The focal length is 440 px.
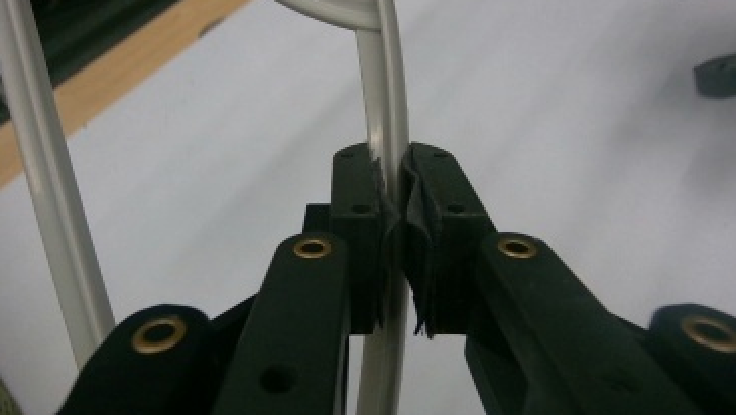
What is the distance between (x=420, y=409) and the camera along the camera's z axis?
20.8cm

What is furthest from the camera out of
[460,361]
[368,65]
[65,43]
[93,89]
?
[65,43]

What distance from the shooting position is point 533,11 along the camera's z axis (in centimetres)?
35.6

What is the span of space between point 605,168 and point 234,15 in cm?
33.8

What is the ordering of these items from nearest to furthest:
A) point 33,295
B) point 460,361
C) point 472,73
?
point 460,361, point 33,295, point 472,73

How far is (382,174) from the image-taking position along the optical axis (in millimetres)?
96

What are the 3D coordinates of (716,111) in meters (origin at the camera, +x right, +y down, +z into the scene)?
(0.226, -0.062, 0.283)

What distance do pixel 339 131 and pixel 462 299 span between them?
23.9 centimetres

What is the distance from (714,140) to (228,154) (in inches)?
12.41

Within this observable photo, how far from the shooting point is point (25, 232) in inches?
11.39

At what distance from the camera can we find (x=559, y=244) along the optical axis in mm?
245

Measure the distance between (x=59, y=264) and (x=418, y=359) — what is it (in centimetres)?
16.8

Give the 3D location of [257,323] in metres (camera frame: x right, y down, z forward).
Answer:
(-0.015, 0.016, 0.060)

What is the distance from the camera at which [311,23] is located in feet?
1.246

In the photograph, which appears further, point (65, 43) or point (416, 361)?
point (65, 43)

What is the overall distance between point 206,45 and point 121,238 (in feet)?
0.633

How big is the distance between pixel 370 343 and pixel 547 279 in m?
0.043

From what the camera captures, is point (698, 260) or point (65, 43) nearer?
point (698, 260)

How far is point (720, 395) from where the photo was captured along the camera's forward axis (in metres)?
0.052

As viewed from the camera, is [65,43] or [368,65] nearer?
[368,65]

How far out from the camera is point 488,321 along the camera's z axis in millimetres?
76

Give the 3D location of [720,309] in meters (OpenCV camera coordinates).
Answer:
(0.175, 0.050, 0.218)

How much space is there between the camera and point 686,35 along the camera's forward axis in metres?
0.323
